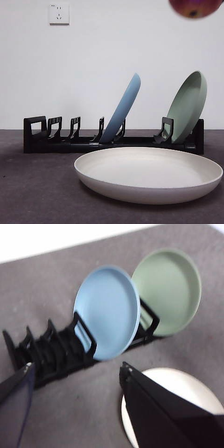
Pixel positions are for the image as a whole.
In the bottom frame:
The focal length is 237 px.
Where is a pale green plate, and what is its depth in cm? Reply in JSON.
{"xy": [168, 291], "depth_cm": 57.1}
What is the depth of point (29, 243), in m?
0.80
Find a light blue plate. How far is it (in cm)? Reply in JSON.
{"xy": [108, 313], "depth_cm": 54.1}
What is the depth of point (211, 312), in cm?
68.0
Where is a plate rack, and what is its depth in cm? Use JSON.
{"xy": [58, 350], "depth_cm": 55.2}
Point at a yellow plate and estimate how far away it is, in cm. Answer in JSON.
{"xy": [178, 387], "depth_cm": 51.5}
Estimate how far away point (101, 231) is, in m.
0.90
